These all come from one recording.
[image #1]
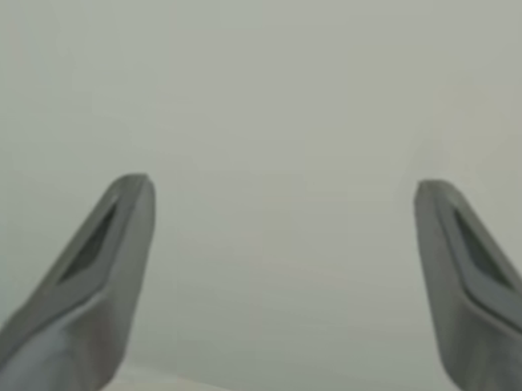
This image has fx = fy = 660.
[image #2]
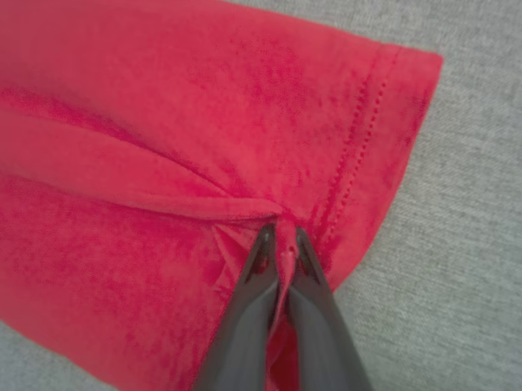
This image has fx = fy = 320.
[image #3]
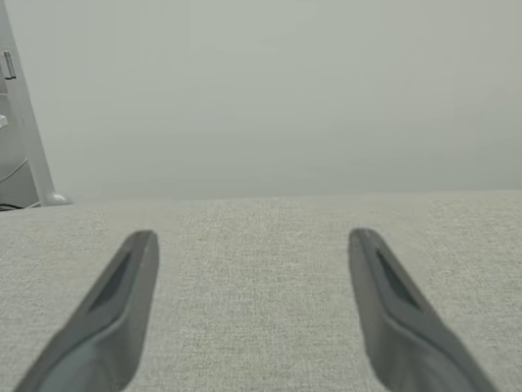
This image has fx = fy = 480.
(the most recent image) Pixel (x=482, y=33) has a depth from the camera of 60.8 cm.
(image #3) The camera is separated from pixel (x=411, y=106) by 65.3 cm.
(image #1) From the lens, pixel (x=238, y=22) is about 56.6 cm away.
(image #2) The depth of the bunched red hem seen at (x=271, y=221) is 10.2 cm.
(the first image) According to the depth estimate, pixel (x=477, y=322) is 8.2 cm from the camera.
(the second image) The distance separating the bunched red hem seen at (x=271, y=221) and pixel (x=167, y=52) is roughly 7.2 cm.
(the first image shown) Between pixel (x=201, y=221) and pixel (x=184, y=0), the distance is 21.2 cm.
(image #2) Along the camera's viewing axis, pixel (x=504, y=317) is 9.3 cm out.
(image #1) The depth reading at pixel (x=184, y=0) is 57.0 cm.
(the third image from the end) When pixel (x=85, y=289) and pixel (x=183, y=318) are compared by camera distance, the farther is pixel (x=183, y=318).
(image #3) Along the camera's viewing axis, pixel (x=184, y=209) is 44.2 cm out.
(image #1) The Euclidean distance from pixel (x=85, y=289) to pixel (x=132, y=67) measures 54.1 cm.
